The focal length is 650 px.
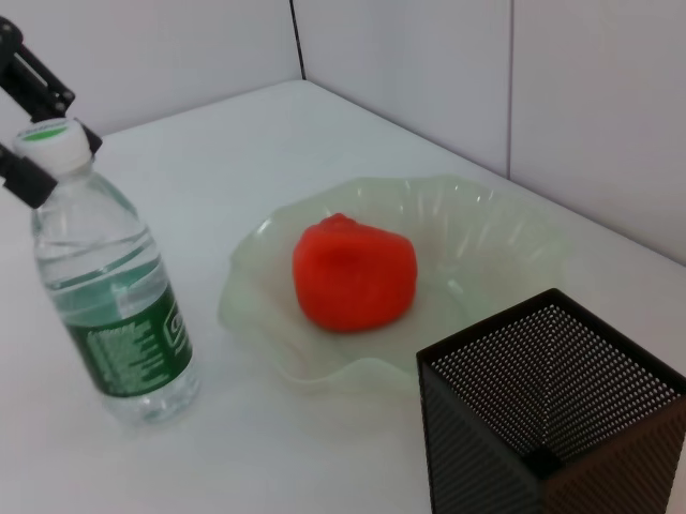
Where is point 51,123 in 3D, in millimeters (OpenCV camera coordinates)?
(-144, -65, 316)

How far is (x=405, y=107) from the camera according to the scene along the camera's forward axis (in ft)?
2.291

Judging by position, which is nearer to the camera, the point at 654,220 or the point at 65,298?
the point at 65,298

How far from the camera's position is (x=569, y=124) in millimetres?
503

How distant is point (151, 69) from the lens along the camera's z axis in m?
0.786

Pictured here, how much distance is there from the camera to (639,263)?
0.464 metres

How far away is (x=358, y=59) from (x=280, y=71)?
161 mm

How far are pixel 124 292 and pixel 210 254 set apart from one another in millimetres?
205

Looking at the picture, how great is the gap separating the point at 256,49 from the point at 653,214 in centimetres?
55.4

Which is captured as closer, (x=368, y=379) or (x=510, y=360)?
(x=510, y=360)

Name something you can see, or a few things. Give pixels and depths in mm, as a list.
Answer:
- bottle [113, 310]: 340 mm

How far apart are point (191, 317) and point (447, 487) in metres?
0.256

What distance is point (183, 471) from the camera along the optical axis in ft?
1.179

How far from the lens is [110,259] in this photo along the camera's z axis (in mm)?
331

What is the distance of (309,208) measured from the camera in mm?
480

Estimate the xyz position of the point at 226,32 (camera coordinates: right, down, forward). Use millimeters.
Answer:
(-153, -280, 809)

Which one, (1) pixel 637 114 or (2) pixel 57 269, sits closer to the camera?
(2) pixel 57 269

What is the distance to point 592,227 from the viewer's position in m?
0.508
